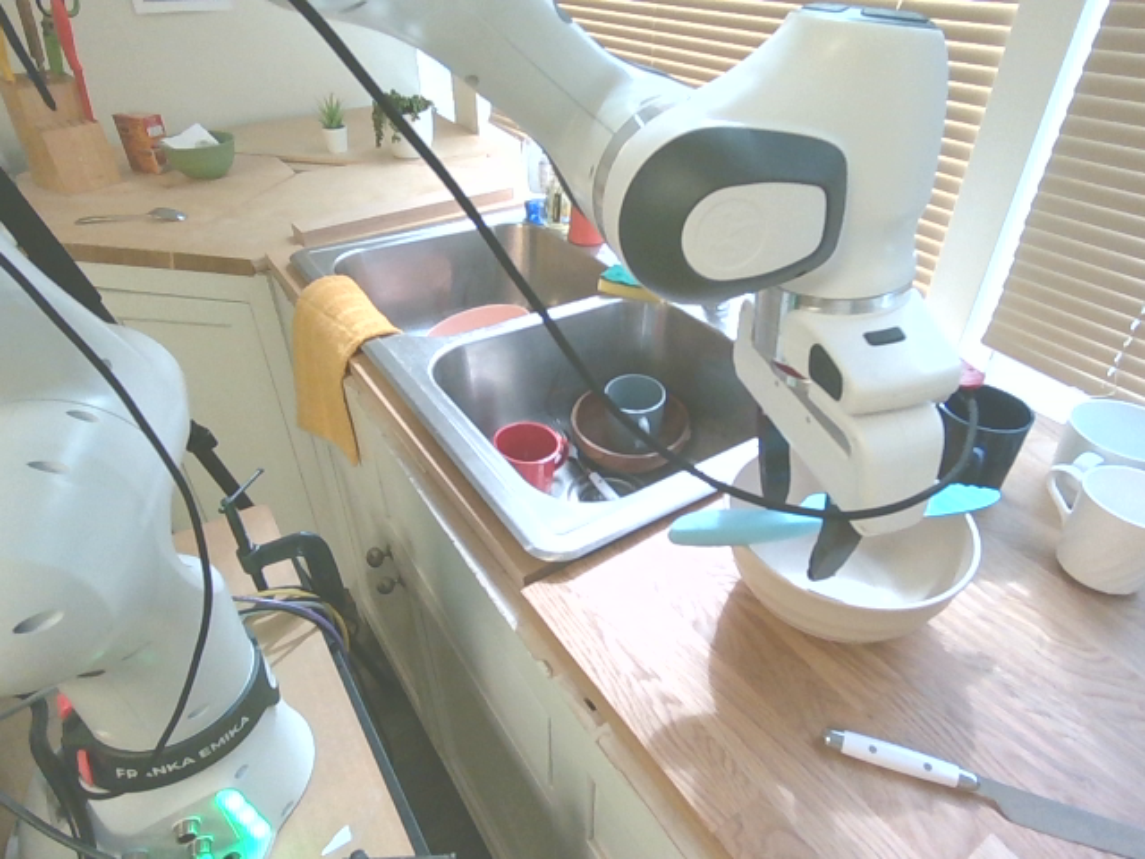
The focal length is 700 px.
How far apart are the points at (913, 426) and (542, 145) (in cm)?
25.9
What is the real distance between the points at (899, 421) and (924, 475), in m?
0.036
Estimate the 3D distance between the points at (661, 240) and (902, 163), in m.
0.122
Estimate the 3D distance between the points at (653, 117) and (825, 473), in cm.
22.9
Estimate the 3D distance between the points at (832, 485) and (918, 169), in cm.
17.9
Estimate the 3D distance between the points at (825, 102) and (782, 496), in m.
0.322
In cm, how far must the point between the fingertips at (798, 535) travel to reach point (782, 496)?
4.0
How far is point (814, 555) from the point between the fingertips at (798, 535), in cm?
5.1
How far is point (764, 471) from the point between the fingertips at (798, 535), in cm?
5.4
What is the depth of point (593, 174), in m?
0.366
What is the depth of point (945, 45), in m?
0.321
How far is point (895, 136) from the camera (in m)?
0.324
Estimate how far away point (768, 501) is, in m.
0.561
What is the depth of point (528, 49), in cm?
36.7
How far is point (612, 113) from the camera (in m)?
0.368
